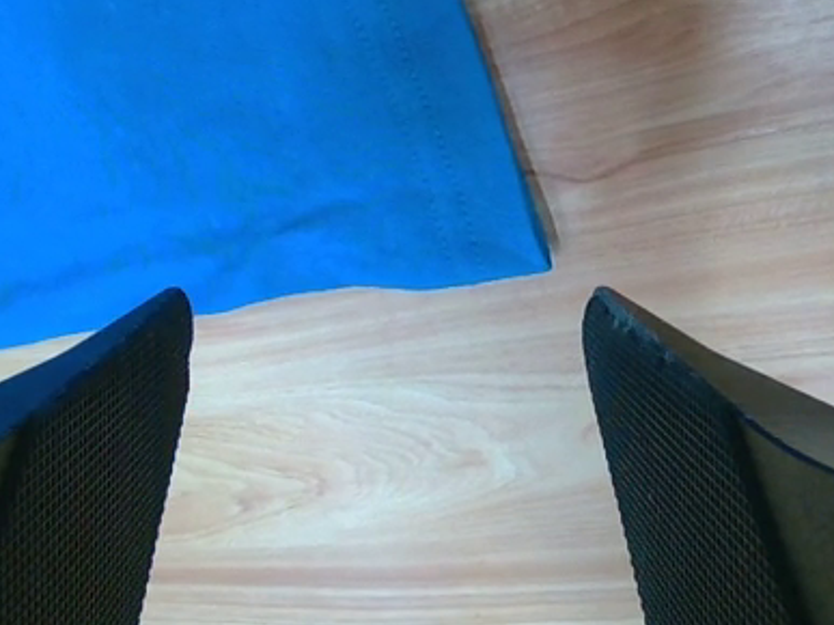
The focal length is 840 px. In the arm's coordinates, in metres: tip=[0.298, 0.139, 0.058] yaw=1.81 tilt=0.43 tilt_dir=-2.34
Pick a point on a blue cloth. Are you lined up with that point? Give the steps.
Blue cloth: pixel (91, 24)
Where the gripper would land: (433, 207)
Offset right in the image ≈ -0.076 m
Offset up in the image ≈ 0.036 m
Image right, in the arm's axes = (cos(yaw), sin(yaw)) = (cos(1.81), sin(1.81)) = (-0.237, 0.972)
Image up, in the arm's axes = (-sin(yaw), cos(yaw)) = (-0.972, -0.237)
Move = offset right × image right + offset up × image up = -0.076 × (-0.237, 0.972) + 0.036 × (-0.972, -0.237) = (-0.017, -0.082) m
Target = tip + move = (0.298, 0.139) + (-0.017, -0.082) = (0.281, 0.057) m
Length of the move = √((-0.017)² + (-0.082)²) = 0.084 m
Lined up (within 0.02 m)? 0.084 ≥ 0.02, so no
